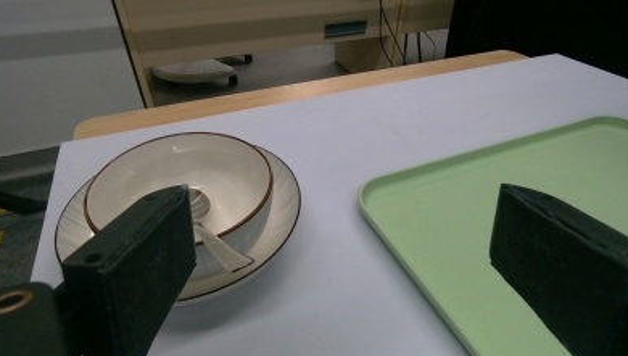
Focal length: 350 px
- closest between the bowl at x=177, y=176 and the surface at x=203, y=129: The bowl at x=177, y=176
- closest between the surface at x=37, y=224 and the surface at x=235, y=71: The surface at x=37, y=224
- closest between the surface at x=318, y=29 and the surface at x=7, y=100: The surface at x=7, y=100
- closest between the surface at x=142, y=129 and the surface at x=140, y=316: The surface at x=140, y=316
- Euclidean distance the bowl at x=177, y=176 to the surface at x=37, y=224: 44.9 inches
